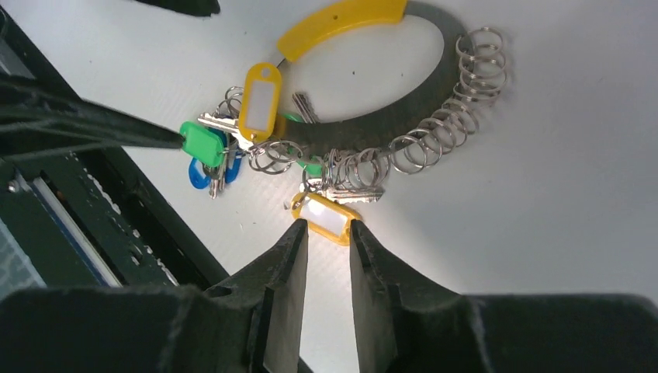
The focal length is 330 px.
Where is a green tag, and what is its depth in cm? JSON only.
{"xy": [202, 145], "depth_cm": 21.9}
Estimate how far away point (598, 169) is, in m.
0.156
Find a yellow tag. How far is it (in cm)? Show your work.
Pixel: (264, 81)
Edge pixels: (252, 141), (267, 63)
Span in pixels = sqrt((267 - 252)**2 + (141 - 63)**2) = 79 px
Actual span ~ 4.8 cm
Depth = focal length * actual span / span in pixels = 330 * 4.8 / 79 = 20.1 cm
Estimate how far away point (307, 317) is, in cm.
21.8
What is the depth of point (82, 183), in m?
0.283
